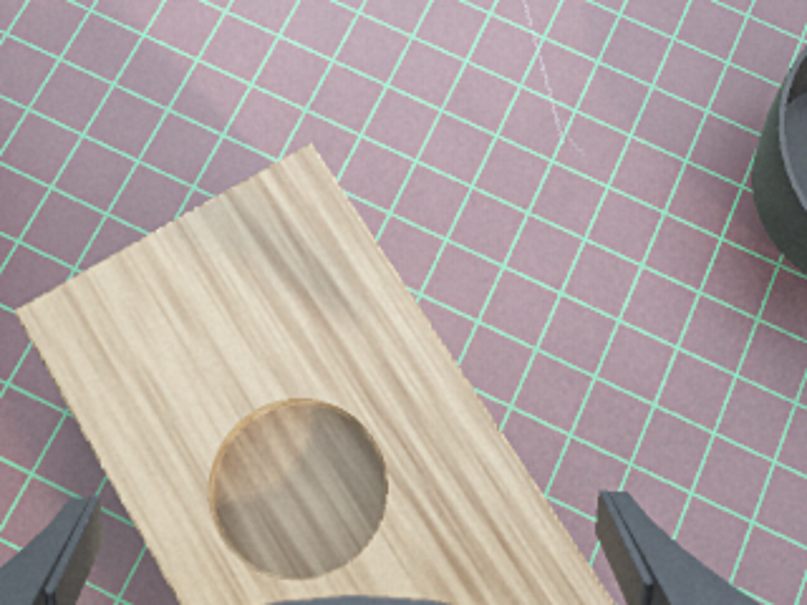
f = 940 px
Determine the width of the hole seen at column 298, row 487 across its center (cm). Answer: about 3.0 cm
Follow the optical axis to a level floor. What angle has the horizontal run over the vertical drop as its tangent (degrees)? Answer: about 14°
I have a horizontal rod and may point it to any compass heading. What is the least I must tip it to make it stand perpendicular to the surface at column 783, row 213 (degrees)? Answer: about 13°
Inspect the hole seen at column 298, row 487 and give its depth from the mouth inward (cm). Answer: about 1.0 cm
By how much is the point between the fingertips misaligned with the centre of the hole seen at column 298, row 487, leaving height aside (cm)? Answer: about 1.0 cm
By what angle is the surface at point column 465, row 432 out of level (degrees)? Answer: about 0°
